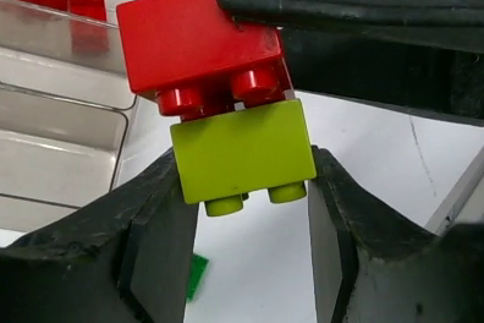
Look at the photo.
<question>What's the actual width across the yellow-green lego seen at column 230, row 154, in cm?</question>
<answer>1.9 cm.</answer>
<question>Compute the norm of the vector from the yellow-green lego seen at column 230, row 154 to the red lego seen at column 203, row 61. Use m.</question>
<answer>0.027 m.</answer>
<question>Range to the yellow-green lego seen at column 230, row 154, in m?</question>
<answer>0.113 m.</answer>
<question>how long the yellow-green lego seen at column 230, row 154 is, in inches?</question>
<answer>1.2 in.</answer>
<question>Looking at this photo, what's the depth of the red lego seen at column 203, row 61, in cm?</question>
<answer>9.6 cm.</answer>
